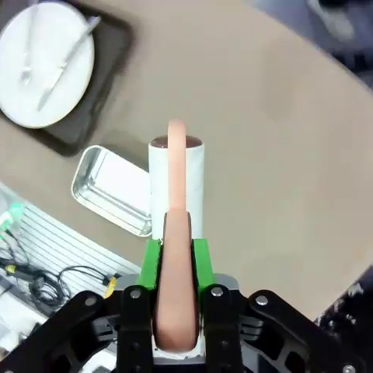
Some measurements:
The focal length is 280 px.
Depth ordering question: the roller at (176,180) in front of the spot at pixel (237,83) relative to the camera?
Yes
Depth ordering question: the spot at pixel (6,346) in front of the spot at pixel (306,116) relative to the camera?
No
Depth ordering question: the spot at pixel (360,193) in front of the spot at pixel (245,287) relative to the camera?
Yes
